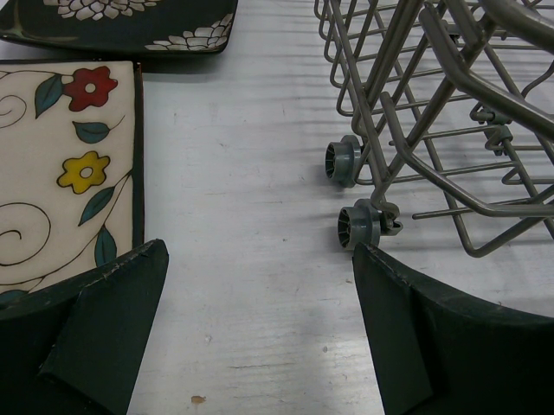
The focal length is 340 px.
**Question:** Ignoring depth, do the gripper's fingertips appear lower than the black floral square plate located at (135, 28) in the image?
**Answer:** yes

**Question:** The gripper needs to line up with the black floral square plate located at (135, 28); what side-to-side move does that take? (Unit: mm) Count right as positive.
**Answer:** -121

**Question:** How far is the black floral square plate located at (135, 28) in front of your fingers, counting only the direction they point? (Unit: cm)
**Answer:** 24.3

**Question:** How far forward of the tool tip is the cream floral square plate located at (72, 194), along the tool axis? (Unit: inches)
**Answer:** 2.4

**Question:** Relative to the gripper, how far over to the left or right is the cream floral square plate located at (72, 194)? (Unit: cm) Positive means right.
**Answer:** -12.0

